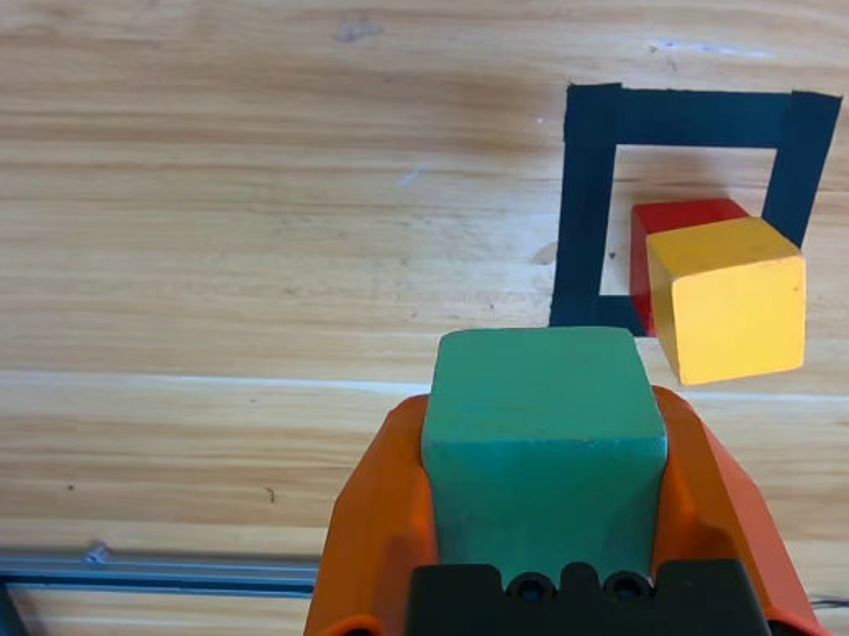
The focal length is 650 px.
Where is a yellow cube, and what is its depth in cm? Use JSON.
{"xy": [728, 279], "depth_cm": 18.9}
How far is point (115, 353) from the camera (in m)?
0.293
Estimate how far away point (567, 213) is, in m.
0.261
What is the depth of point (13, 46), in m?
0.231
